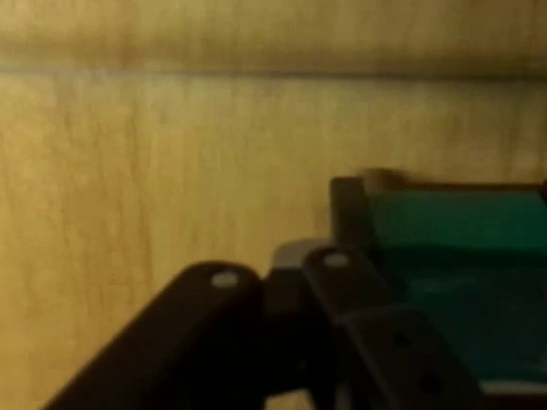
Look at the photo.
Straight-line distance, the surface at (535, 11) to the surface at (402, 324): 87 millimeters.
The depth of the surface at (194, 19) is 162 millimeters.
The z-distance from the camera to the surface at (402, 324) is 99 millimeters.
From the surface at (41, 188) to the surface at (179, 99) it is 43 millimeters.
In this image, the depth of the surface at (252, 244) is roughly 182 millimeters.
